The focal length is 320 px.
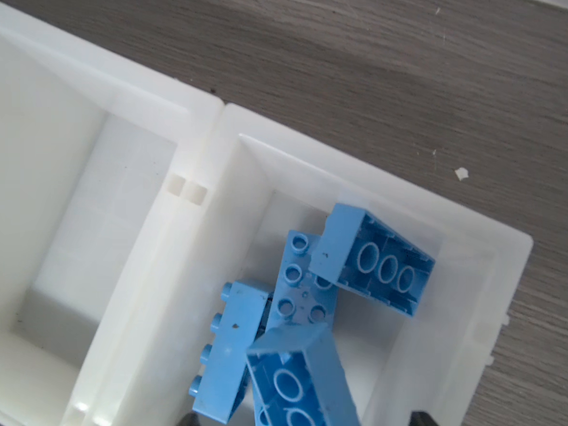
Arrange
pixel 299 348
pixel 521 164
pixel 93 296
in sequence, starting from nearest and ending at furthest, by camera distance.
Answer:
1. pixel 299 348
2. pixel 521 164
3. pixel 93 296

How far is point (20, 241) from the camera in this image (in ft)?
0.657

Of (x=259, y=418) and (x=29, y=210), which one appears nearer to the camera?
(x=259, y=418)

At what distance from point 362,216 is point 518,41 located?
0.526 feet

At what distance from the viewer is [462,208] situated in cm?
10.9

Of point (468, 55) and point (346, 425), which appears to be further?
point (468, 55)

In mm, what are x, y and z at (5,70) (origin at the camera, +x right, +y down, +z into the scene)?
(-127, -60, 165)

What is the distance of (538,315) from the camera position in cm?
16.9

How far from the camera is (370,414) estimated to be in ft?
0.535

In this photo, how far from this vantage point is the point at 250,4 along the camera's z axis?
0.229 metres

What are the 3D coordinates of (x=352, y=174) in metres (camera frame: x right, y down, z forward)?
(0.025, -0.012, 0.116)

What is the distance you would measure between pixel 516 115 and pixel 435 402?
170mm

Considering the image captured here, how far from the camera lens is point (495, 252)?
0.106 meters

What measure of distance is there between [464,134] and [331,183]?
4.62 inches

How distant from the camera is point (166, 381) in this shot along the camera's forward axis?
0.144 m

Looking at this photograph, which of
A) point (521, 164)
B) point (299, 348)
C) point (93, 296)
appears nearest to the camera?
point (299, 348)

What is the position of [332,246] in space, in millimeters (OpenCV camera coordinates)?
(22, 14, 142)

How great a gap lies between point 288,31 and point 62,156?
0.156 meters

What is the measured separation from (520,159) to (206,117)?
0.179 metres

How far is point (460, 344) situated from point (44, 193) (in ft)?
0.757

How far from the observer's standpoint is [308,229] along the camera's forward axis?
0.193m

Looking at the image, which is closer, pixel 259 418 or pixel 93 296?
pixel 259 418

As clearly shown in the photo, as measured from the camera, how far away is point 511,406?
164 mm
